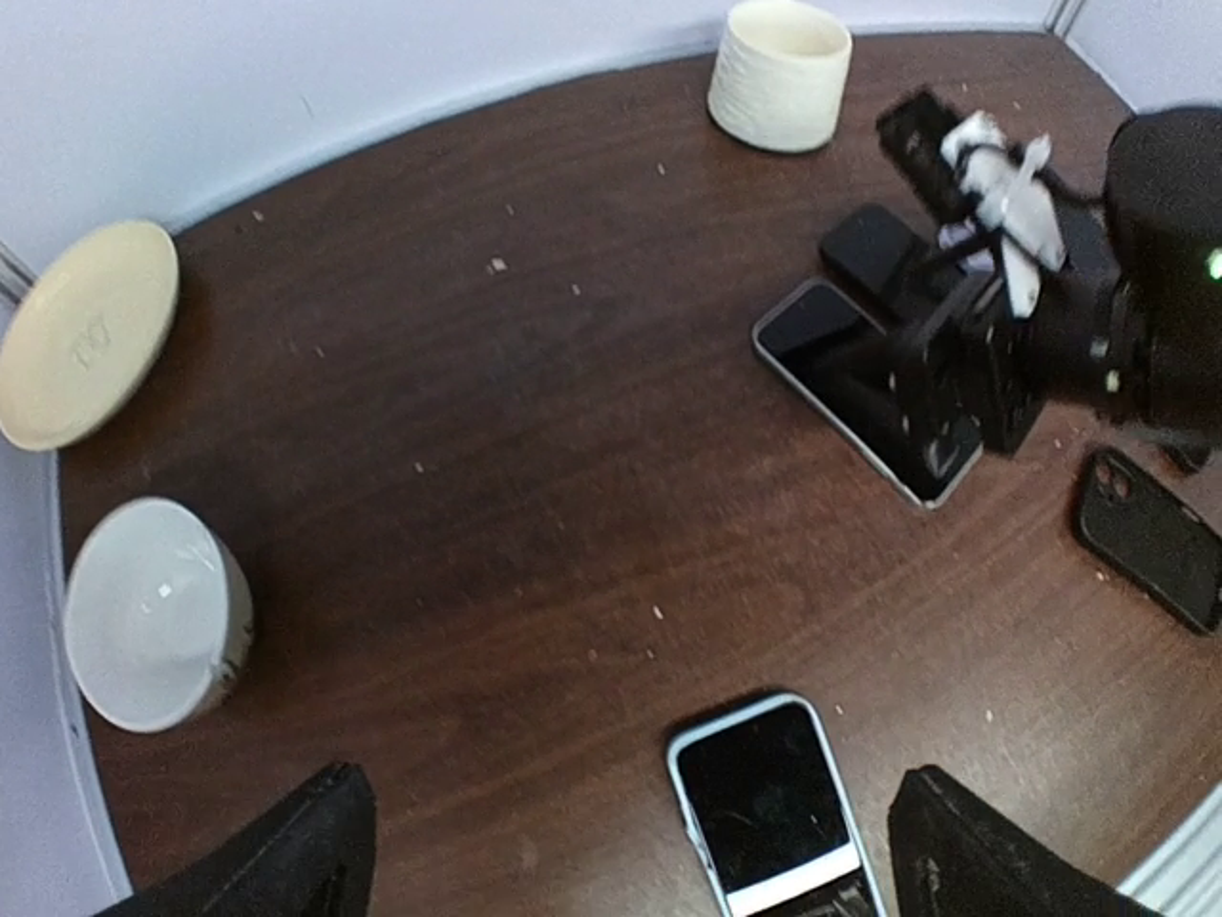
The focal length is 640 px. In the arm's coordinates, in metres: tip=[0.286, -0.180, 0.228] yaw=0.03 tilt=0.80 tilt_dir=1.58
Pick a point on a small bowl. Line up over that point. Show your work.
Small bowl: pixel (159, 616)
Spot straight below the gripper: (623, 749)
Error right in the image ≈ -0.260 m
Error up in the image ≈ 0.046 m
Image right, in the arm's axes = (cos(yaw), sin(yaw)) = (cos(0.03), sin(0.03)) = (1.000, 0.030)
Image up, in the arm's axes = (-sin(yaw), cos(yaw)) = (-0.030, 1.000)
Move = error right × image right + error up × image up = -0.260 × (1.000, 0.030) + 0.046 × (-0.030, 1.000) = (-0.261, 0.038) m
New position = tip + move = (0.286, -0.180) + (-0.261, 0.038) = (0.025, -0.142) m
Length of the move = √((-0.261)² + 0.038²) = 0.264 m
Lined up to begin with (within 0.02 m)? 0.264 ≥ 0.02, so no
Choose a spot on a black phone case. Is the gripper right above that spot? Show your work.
Black phone case: pixel (1131, 520)
Spot straight below the gripper: (623, 749)
Error right in the image ≈ 0.331 m
Error up in the image ≈ 0.115 m
Image right, in the arm's axes = (cos(yaw), sin(yaw)) = (cos(0.03), sin(0.03)) = (1.000, 0.030)
Image up, in the arm's axes = (-sin(yaw), cos(yaw)) = (-0.030, 1.000)
Move = error right × image right + error up × image up = 0.331 × (1.000, 0.030) + 0.115 × (-0.030, 1.000) = (0.328, 0.125) m
New position = tip + move = (0.286, -0.180) + (0.328, 0.125) = (0.614, -0.055) m
Length of the move = √(0.328² + 0.125²) = 0.351 m
Lined up (within 0.02 m)? 0.351 ≥ 0.02, so no
